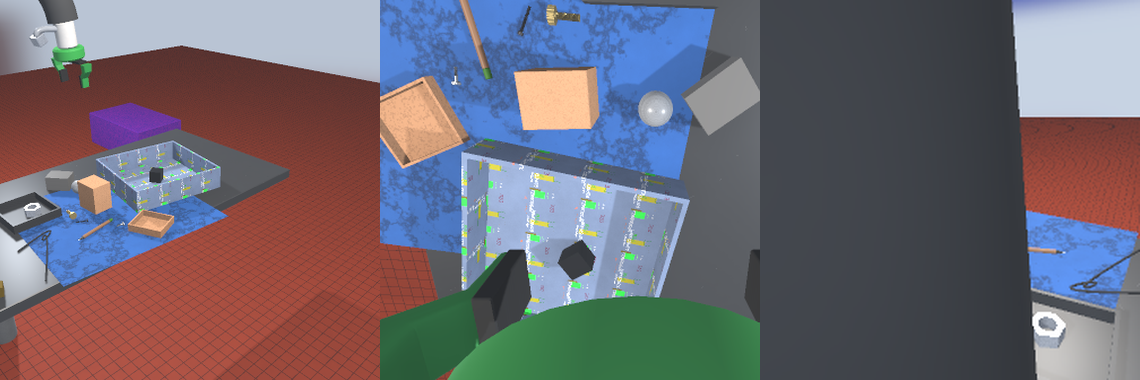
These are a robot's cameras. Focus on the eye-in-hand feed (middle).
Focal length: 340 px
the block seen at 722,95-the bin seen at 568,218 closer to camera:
the block
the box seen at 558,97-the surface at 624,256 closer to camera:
the box seen at 558,97
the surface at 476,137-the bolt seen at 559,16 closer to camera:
the bolt seen at 559,16
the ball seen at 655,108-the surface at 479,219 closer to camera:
the ball seen at 655,108
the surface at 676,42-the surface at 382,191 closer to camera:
the surface at 676,42
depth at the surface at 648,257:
480 millimetres
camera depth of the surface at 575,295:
530 millimetres
